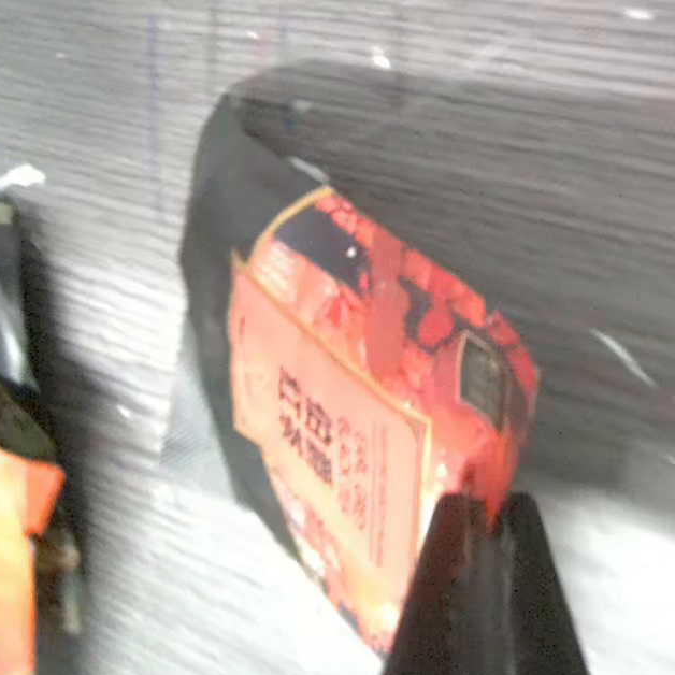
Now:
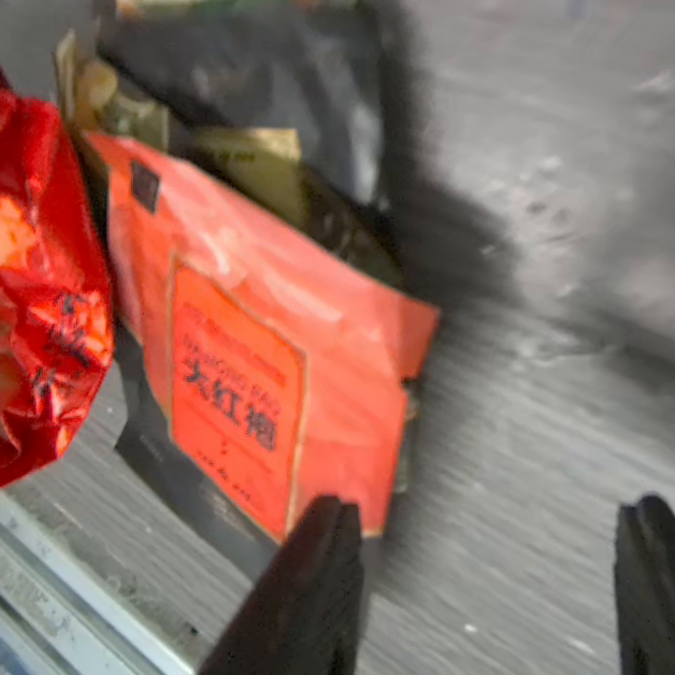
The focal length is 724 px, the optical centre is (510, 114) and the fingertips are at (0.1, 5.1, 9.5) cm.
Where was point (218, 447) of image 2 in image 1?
out of view
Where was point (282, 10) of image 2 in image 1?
out of view
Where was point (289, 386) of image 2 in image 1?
out of view
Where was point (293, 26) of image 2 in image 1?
out of view
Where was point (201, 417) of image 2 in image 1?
out of view
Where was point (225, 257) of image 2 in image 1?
out of view
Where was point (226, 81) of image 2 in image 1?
out of view
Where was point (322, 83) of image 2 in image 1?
out of view
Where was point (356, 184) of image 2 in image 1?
[9, 367]
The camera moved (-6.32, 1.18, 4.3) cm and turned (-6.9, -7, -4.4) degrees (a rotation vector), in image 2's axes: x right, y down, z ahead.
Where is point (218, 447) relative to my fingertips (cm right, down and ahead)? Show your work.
Match in image 1: out of view, so can't triangulate
Depth by eye ≈ 14.6 cm
Right of the camera ≈ -5.9 cm
Down from the camera ≈ 6.3 cm
Offset = (right, down, depth) − fingertips = (-5.9, 6.3, 14.6) − (0.1, 5.1, 9.5) = (-6.0, 1.2, 5.1) cm
Would closing now pinch that exact spot? no
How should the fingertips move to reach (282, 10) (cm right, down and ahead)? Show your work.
Match in image 1: out of view, so can't triangulate
Depth by eye ≈ 13.1 cm
Right of the camera = (x − centre x) × depth / focal length = (282 − 510) × 13.1 / 724 = -4.1 cm
Down from the camera = (y − centre y) × depth / focal length = (10 − 114) × 13.1 / 724 = -1.9 cm
Offset = (right, down, depth) − fingertips = (-4.1, -1.9, 13.1) − (0.1, 5.1, 9.5) = (-4.2, -7.0, 3.6) cm
Would closing now pinch that exact spot? no
